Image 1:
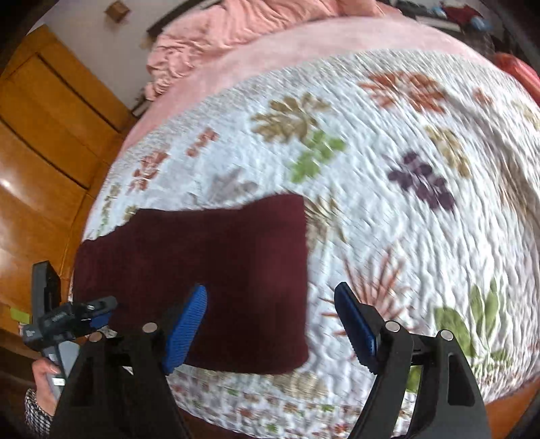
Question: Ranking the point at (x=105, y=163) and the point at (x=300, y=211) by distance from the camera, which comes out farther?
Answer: the point at (x=105, y=163)

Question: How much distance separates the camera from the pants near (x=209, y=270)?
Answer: approx. 22.6 centimetres

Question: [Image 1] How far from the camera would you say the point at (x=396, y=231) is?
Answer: approx. 17.4 centimetres

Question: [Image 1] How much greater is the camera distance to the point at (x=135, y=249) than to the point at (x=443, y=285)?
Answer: approx. 18.5 centimetres

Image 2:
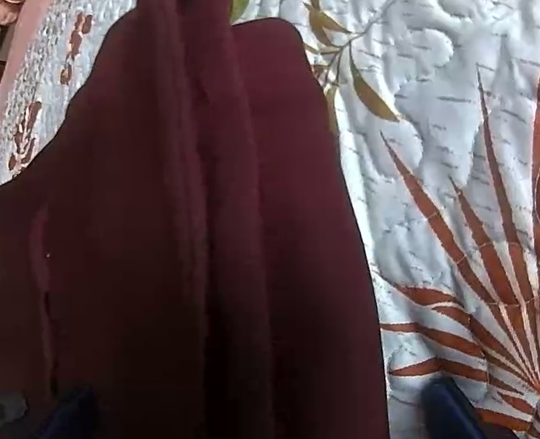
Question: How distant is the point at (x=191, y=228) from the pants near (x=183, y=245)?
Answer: approx. 0.4 centimetres

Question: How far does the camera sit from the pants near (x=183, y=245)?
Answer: approx. 8.3 centimetres

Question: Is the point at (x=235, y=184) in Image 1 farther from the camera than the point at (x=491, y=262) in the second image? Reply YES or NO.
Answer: YES

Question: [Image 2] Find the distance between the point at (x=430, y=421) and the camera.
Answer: approx. 9.0 centimetres

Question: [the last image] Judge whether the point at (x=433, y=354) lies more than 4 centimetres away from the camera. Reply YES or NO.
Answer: YES

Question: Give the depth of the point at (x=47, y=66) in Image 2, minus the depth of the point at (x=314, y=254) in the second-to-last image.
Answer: 22.1 centimetres

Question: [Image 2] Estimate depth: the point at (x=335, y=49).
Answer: approx. 12.8 centimetres

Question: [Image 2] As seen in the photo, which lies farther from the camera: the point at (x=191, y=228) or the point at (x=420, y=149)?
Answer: the point at (x=420, y=149)

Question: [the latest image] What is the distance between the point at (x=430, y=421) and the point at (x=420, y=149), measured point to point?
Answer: approx. 7.1 centimetres

